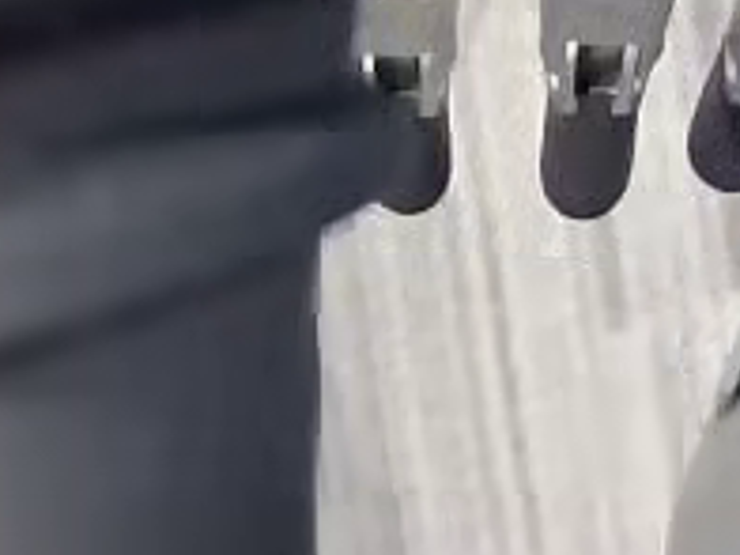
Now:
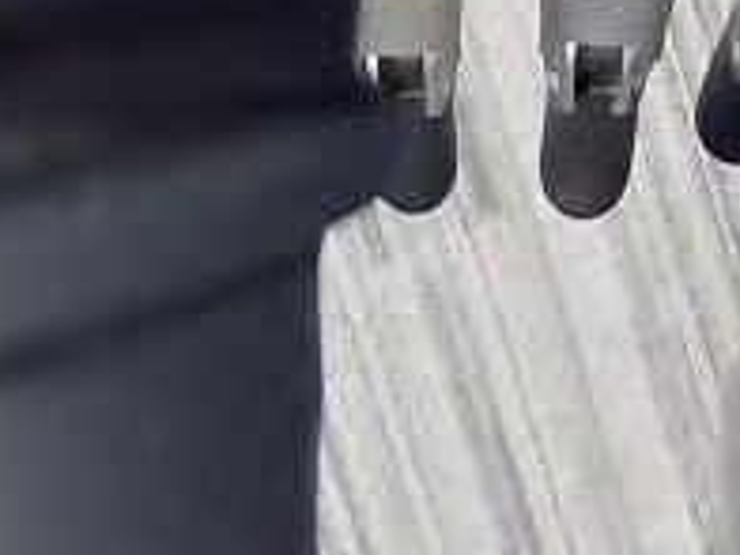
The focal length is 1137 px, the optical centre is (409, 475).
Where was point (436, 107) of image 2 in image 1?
on the gripper
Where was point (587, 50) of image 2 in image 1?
on the gripper
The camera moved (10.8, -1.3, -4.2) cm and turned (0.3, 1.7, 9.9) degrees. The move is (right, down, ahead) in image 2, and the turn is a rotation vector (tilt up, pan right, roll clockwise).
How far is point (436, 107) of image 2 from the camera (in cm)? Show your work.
Match in image 1: it moves with the camera, so can't triangulate
Depth ≈ 14.3 cm
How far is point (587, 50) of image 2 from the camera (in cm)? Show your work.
Match in image 1: it moves with the camera, so can't triangulate
Depth ≈ 14.7 cm
